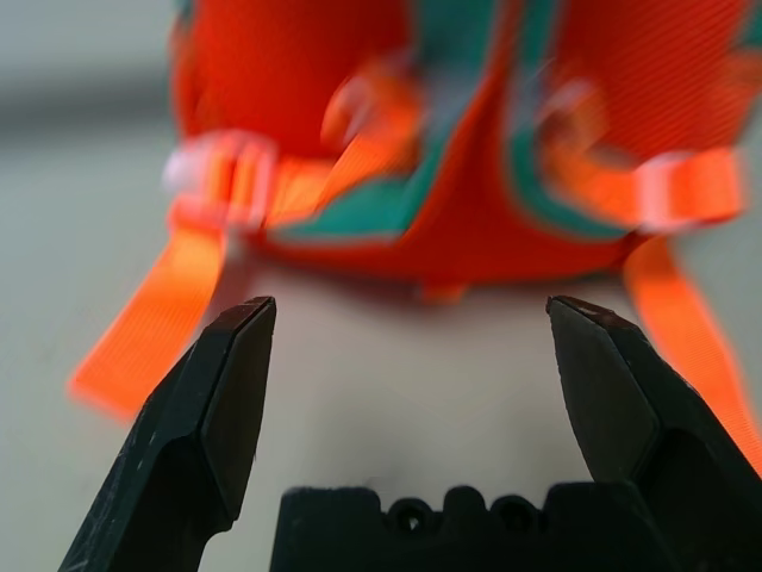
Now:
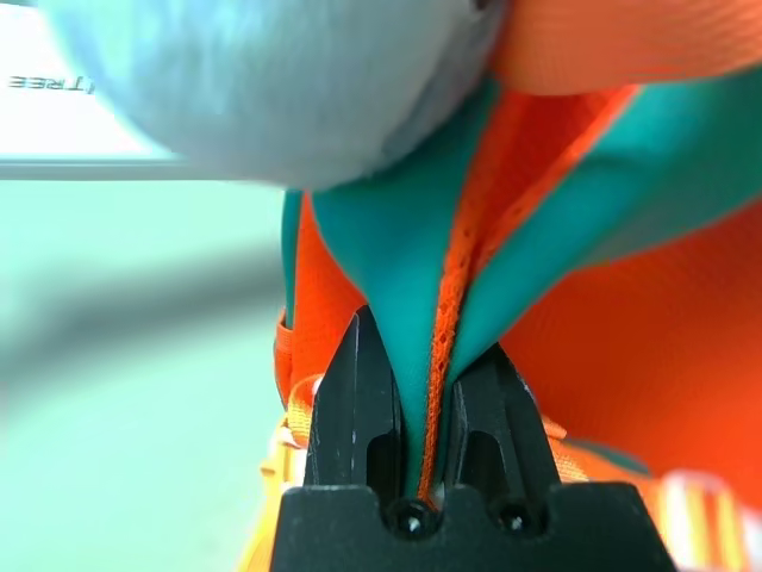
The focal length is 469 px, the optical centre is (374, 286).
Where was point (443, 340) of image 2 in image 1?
moved
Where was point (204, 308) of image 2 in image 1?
[39, 109]
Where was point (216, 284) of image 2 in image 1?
[58, 85]
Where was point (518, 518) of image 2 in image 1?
on the gripper
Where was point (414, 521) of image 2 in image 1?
on the gripper
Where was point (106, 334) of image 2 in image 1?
out of view
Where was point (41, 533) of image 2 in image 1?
out of view
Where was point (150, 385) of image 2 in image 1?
out of view
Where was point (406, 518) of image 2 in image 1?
on the gripper
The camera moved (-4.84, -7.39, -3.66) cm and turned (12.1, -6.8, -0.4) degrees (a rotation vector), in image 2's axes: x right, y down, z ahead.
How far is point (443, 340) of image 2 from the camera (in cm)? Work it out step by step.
In image 1: it moved, so can't triangulate
Depth ≈ 8.5 cm
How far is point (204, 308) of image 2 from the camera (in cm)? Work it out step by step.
In image 1: (39, 109)
Lens distortion: small
Without the rotation = (39, 109) rotated by (-12.1, 6.8, 0.4) degrees = (132, 222)
Disparity in y = 222 - 308 = -86 px
Pixels from centre = 222 - 286 = -64 px
Depth = (focal length · move down - pixels from centre · move ahead) / disparity = (469 · (-7.39) - (-64) · (-3.66)) / (-86) = (-3465.91 - 234.24) / (-86) = -3700.15 / (-86) = 43.0 cm
